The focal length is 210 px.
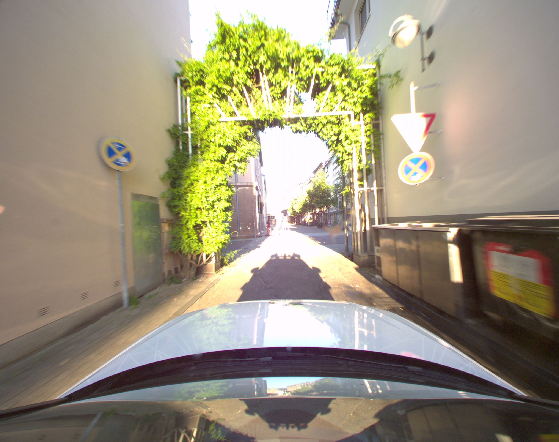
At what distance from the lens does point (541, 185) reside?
2509 millimetres

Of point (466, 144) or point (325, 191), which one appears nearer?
point (466, 144)

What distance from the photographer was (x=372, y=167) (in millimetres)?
6308

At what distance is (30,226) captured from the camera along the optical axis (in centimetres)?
257

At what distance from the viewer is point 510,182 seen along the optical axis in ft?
9.34

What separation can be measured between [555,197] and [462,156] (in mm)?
1433

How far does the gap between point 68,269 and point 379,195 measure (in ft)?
23.7

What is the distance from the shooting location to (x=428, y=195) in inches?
175

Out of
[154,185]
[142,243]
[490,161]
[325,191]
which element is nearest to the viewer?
[490,161]

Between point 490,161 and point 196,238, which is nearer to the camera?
point 490,161

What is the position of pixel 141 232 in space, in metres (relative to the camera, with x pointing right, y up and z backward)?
(-3.07, -0.26, -4.52)

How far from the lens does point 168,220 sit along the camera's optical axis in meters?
5.55

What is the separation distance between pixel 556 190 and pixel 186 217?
6.69 m

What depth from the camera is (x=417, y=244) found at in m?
3.78

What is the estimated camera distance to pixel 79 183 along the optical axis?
3.19m

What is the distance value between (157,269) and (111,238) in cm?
155

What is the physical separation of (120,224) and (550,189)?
6.42 m

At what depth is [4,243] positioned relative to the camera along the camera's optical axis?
2317 mm

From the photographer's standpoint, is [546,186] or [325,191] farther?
[325,191]

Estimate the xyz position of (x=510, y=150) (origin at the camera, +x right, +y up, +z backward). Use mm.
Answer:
(3068, 931, -2830)

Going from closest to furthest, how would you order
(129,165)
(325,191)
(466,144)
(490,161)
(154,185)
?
(490,161) < (466,144) < (129,165) < (154,185) < (325,191)

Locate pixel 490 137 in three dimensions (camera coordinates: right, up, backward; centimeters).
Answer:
(305, 120, -308)

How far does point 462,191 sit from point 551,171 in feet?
4.02
